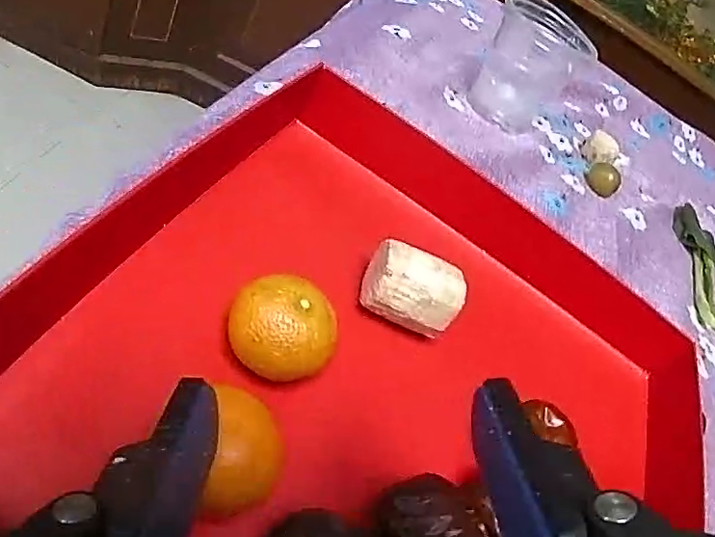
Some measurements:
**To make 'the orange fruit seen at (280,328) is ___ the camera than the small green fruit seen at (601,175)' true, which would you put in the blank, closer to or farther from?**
Closer to

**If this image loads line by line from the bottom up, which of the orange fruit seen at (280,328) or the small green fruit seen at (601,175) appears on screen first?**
The orange fruit

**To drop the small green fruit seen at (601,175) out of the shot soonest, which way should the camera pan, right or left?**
Left

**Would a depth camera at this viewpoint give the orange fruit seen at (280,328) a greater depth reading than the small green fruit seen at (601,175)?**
No

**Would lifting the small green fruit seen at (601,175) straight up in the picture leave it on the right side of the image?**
Yes

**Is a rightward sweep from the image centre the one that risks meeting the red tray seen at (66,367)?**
No

